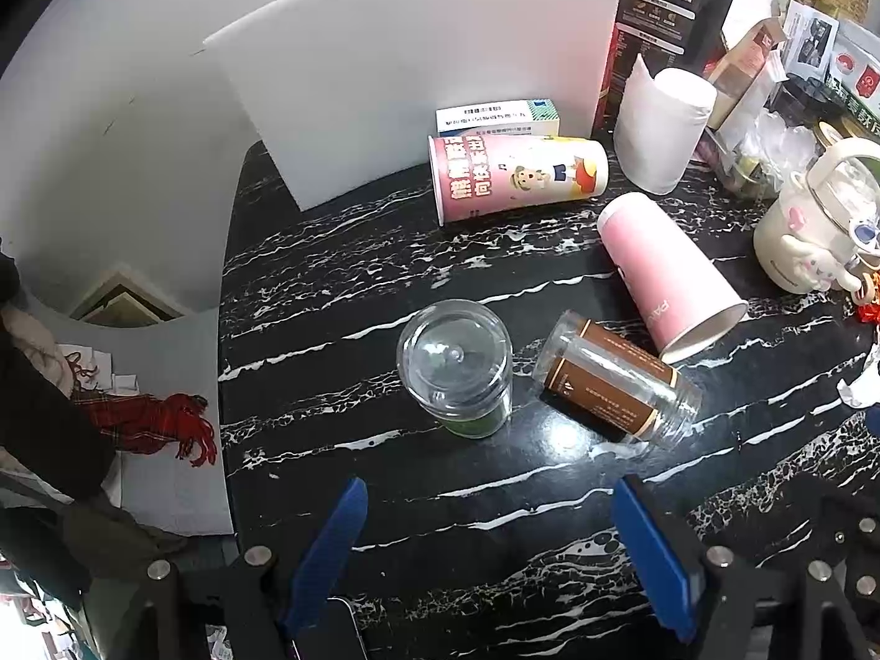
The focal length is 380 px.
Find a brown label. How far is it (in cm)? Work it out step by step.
Location: (599, 394)
Edge pixels: (550, 369), (650, 426)
Size in pixels = sqrt((650 - 550)^2 + (426 - 369)^2) = 115 px
True size ≈ 8.5 cm
Distance from the camera = focal length * true size / size in pixels = 380 * 8.5 / 115 = 28.1 cm
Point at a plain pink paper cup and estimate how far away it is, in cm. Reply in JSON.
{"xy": [669, 277], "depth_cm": 27.0}
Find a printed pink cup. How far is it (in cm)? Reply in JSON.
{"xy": [515, 177], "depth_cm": 31.7}
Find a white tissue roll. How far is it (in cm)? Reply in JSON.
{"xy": [662, 130], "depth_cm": 30.1}
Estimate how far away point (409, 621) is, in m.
0.271
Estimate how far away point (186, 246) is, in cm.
60.9
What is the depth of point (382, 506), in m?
0.302
